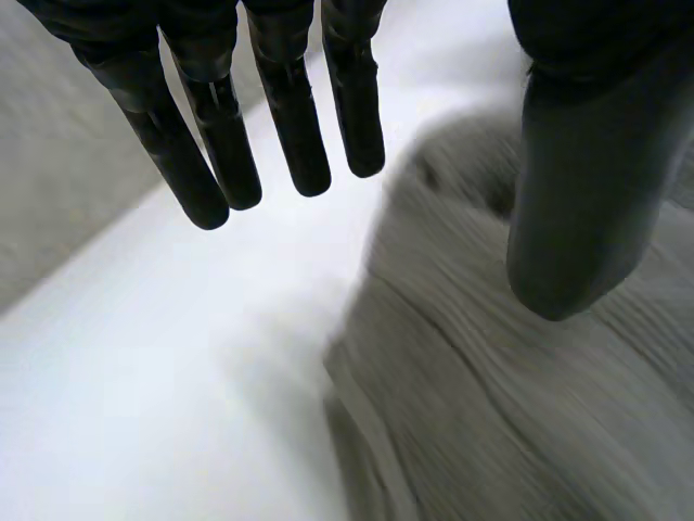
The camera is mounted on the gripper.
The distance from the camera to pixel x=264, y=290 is 415 mm.
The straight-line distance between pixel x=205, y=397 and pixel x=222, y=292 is 118 mm.
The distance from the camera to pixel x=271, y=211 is 503 mm.
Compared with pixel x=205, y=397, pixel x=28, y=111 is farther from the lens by 215 mm.
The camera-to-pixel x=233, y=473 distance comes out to 300 mm.
